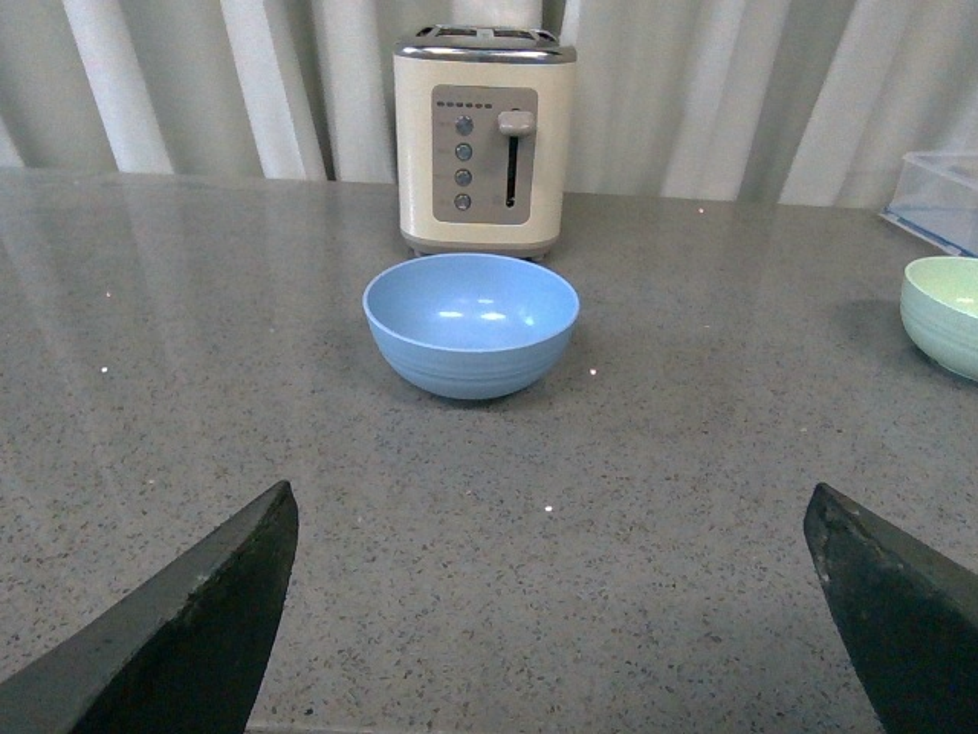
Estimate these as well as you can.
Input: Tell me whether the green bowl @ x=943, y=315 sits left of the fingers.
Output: no
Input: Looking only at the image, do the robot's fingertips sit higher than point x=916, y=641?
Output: Yes.
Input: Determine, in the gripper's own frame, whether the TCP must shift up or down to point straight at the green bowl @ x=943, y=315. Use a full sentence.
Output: To aim directly at the green bowl @ x=943, y=315, the end effector must shift, in its own frame, down.
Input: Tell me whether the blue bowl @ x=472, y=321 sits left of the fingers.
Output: yes
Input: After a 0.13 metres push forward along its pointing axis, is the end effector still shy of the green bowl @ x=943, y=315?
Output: yes
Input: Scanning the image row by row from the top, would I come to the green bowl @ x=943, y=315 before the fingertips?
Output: Yes.
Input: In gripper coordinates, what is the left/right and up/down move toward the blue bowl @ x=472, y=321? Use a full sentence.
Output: The in-plane displacement from the gripper axis to the blue bowl @ x=472, y=321 amounts to 1.9 centimetres to the left and 11.6 centimetres down.
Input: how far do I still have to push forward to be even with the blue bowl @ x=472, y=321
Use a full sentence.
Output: Along where the gripper points, the separation between its tips and the blue bowl @ x=472, y=321 is 32.0 centimetres.
